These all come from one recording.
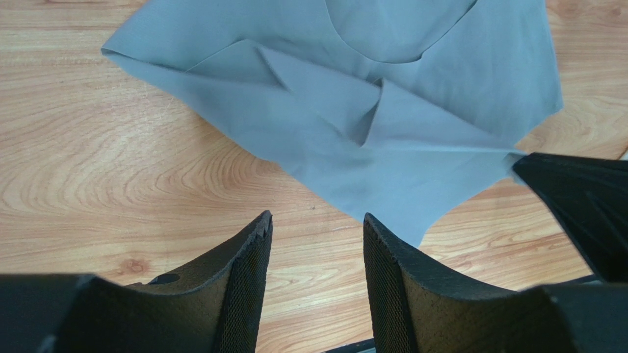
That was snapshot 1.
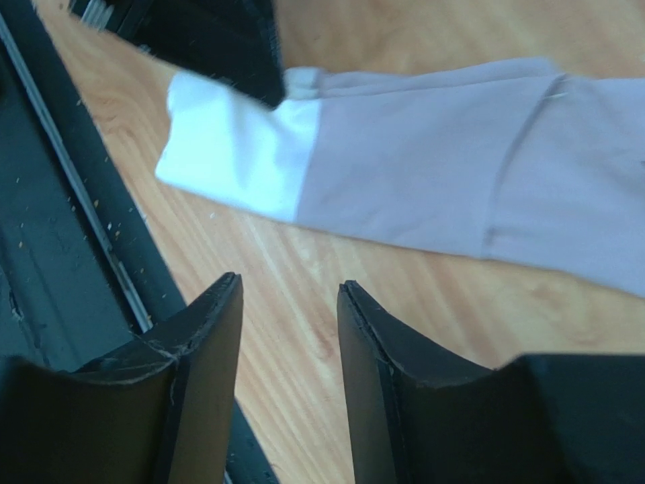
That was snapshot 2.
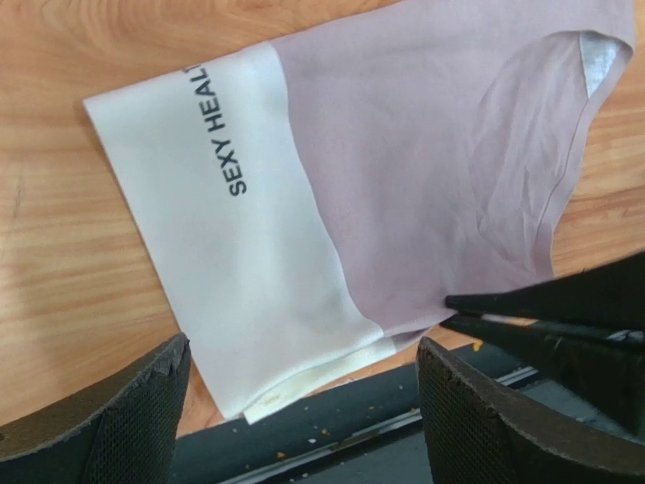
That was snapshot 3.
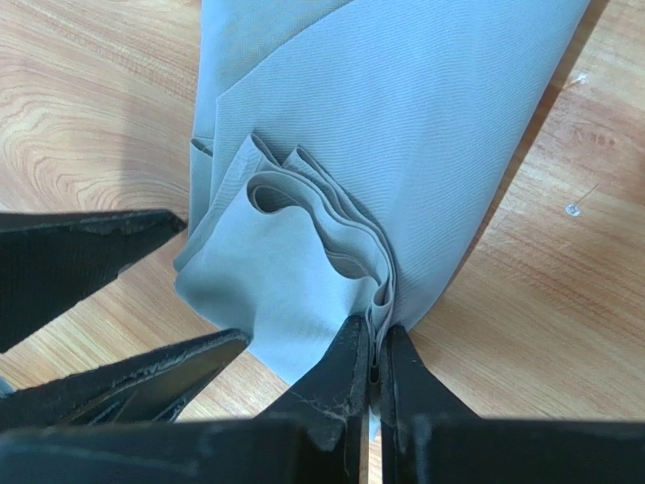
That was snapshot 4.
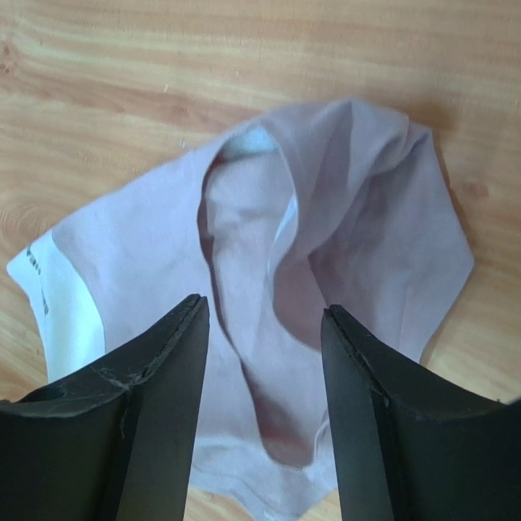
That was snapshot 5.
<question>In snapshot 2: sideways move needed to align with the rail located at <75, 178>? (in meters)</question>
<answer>That's 0.135 metres to the left.</answer>
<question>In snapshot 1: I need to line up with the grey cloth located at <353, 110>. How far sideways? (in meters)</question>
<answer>Around 0.021 metres to the right.</answer>
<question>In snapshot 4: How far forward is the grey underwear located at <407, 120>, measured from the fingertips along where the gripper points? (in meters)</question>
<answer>About 0.023 metres along the axis.</answer>
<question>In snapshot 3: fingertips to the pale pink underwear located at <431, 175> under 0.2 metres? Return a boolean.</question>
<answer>true</answer>
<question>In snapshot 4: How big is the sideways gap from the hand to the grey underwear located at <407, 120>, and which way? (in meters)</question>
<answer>Roughly 0.006 metres to the right for the grey underwear located at <407, 120>.</answer>
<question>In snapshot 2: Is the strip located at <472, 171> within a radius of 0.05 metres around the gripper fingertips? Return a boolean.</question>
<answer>false</answer>
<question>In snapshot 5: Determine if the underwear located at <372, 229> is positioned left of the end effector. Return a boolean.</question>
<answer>false</answer>
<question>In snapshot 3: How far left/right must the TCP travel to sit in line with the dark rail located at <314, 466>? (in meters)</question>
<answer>0.006 metres to the right to line up with the dark rail located at <314, 466>.</answer>
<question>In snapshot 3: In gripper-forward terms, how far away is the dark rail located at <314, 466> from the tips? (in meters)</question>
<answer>Something like 0.009 metres.</answer>
